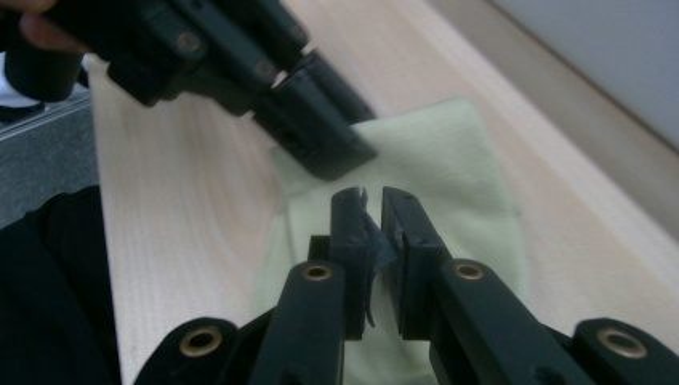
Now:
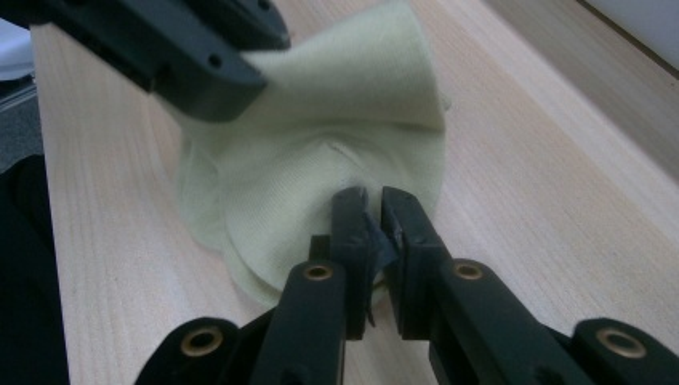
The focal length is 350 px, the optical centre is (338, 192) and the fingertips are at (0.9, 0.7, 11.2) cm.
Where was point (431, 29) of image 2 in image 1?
[481, 115]
